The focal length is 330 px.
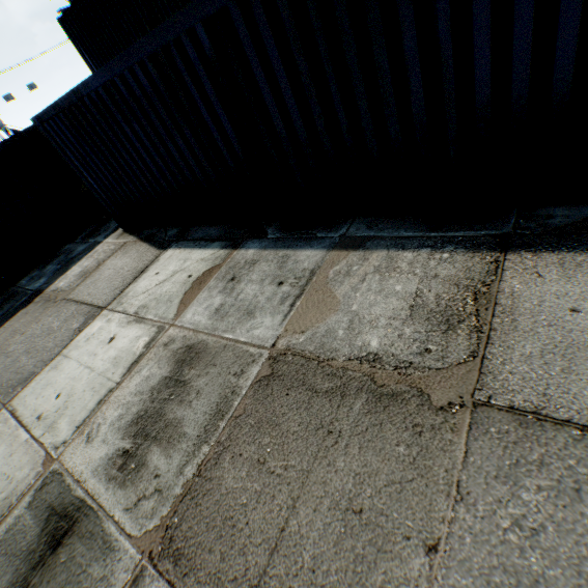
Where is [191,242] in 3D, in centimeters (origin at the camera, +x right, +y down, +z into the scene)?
(-209, -103, 664)

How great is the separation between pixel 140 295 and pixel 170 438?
10.8 feet

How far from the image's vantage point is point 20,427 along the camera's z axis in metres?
4.36

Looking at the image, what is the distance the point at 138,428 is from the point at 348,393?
2361 millimetres

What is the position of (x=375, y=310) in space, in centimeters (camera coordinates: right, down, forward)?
(85, 18, 351)

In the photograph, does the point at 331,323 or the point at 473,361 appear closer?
the point at 473,361

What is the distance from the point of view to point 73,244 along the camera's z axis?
10.1m

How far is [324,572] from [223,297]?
3.43m

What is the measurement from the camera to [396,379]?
2.86 metres

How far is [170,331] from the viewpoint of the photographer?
466 cm

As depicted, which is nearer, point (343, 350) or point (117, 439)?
point (343, 350)

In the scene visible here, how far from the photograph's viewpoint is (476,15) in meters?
2.97

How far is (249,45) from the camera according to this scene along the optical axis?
4.01 meters

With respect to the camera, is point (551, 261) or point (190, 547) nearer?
point (190, 547)

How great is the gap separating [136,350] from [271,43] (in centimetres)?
426

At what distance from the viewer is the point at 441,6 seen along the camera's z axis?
303 centimetres

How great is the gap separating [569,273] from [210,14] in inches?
185

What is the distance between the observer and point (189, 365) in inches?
157

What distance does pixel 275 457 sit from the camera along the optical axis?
274cm

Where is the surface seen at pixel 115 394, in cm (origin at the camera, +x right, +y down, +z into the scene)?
(-228, 129, 411)

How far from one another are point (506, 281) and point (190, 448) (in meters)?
3.37

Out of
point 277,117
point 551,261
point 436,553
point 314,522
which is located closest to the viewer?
point 436,553

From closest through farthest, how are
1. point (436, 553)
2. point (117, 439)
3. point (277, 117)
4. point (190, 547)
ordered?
1. point (436, 553)
2. point (190, 547)
3. point (117, 439)
4. point (277, 117)
